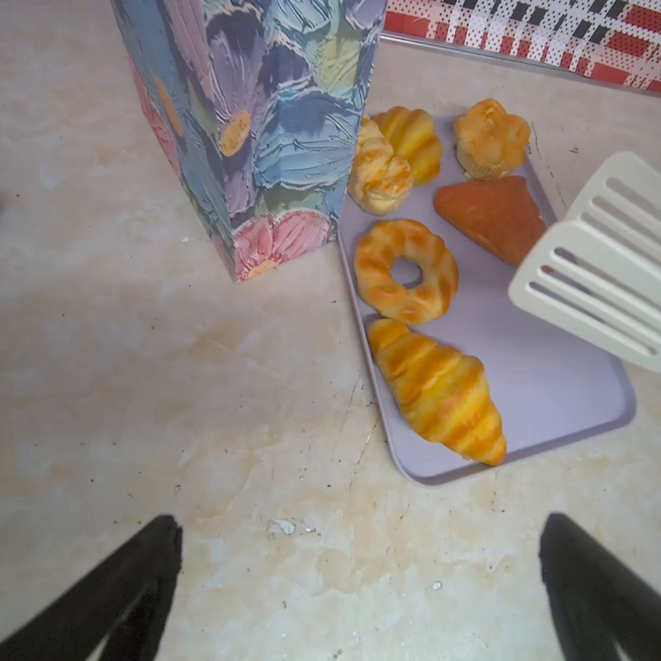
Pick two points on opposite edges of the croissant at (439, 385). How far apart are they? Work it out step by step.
Actual size ≈ 7.2 cm
Edges: (417, 433), (456, 349)
Size in the image = √((456 − 417)² + (433 − 349)²) = 93 px
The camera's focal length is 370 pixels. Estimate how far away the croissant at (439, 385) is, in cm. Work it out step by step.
Distance = focal length × actual size / size in the image = 370 × 7.2 / 93 = 28.6 cm
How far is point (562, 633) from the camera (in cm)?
8.4
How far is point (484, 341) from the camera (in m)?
0.373
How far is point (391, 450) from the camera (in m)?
0.306
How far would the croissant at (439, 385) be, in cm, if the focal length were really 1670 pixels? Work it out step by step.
Distance = focal length × actual size / size in the image = 1670 × 7.2 / 93 = 129.3 cm
